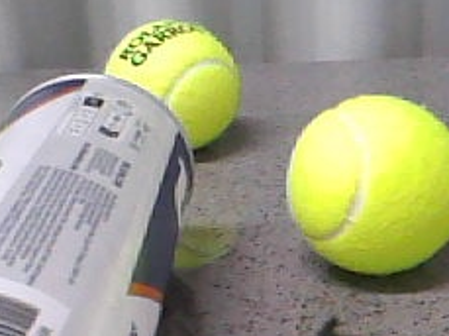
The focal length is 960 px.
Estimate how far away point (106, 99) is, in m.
0.333
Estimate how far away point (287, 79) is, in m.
0.616
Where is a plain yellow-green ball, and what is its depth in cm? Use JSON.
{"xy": [379, 171], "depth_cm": 33.4}
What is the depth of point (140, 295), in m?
0.252
